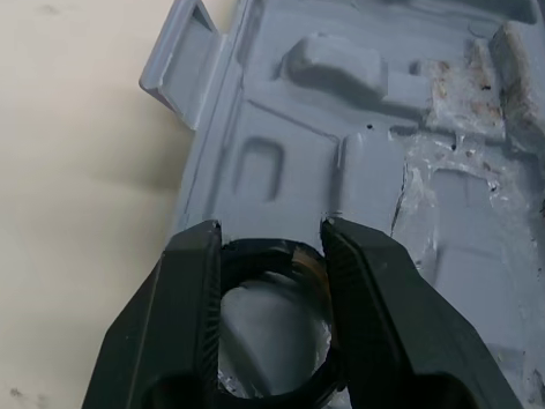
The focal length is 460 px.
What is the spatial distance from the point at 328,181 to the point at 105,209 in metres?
0.069

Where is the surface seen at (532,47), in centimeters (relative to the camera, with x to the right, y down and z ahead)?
(9.8, -5.9, 17.6)

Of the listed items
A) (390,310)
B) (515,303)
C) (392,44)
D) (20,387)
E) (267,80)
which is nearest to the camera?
(390,310)

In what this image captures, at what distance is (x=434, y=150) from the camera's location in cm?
15.5

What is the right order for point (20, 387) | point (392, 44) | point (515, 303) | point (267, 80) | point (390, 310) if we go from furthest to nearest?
point (392, 44), point (267, 80), point (515, 303), point (20, 387), point (390, 310)

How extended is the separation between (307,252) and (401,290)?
48 mm

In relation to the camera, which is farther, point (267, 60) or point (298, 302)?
point (267, 60)

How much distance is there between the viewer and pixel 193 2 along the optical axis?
0.433 feet

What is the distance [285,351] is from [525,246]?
82 mm

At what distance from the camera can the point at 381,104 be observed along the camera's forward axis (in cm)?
15.5

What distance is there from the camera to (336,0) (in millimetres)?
187

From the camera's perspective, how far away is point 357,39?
17.7 centimetres

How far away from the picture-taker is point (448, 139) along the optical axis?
15.8 cm

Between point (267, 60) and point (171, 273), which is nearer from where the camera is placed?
point (171, 273)

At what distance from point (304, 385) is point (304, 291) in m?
0.024

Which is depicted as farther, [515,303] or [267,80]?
[267,80]

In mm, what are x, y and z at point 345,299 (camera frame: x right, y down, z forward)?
(13, 17, 84)

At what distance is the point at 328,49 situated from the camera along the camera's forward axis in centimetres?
15.4

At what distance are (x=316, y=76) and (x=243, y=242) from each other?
0.067 metres

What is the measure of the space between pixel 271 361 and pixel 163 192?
6.3cm

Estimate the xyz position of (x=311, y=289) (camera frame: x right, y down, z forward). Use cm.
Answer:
(1.0, 2.2, 11.8)

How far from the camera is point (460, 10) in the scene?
0.192m

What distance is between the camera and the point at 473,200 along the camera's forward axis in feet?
0.482
